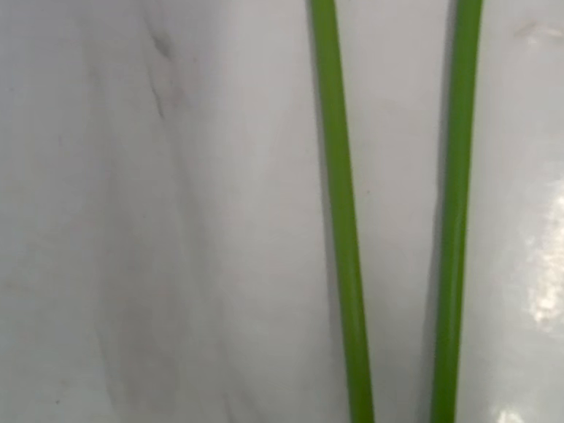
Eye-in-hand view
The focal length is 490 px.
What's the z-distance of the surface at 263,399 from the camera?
About 11.0 cm.

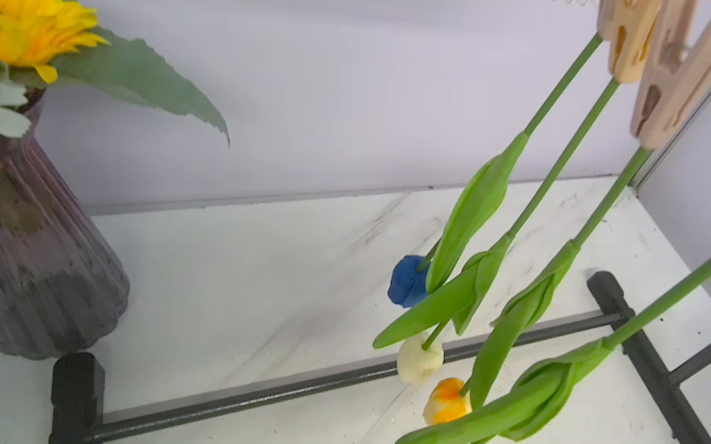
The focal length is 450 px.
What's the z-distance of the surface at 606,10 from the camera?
About 19.8 cm.

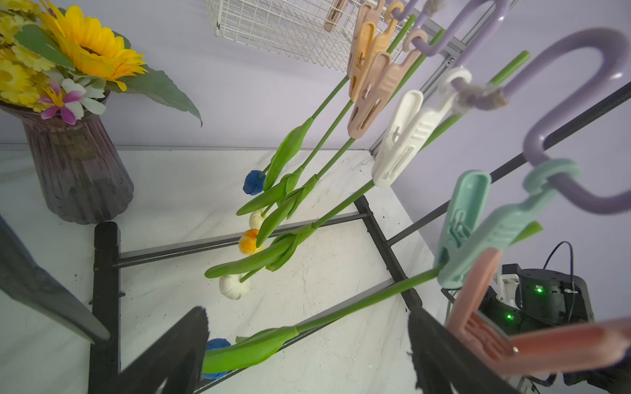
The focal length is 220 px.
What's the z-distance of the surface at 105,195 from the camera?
About 32.9 cm.

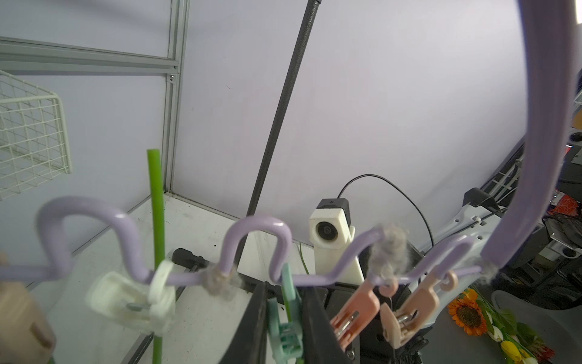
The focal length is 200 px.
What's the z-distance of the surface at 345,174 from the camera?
About 67.4 cm.

